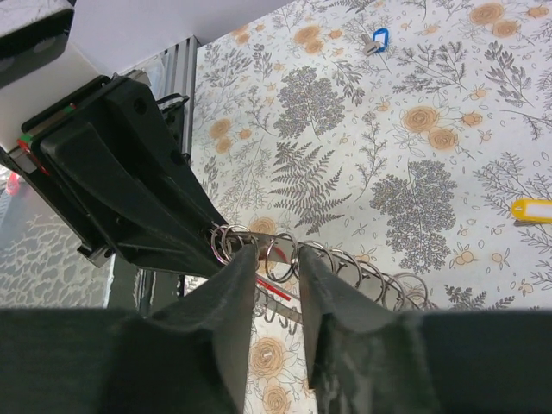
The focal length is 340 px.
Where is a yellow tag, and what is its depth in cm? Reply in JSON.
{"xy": [526, 209], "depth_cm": 31.3}
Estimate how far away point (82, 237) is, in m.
0.198
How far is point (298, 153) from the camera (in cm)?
45.8
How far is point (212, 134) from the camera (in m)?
0.551
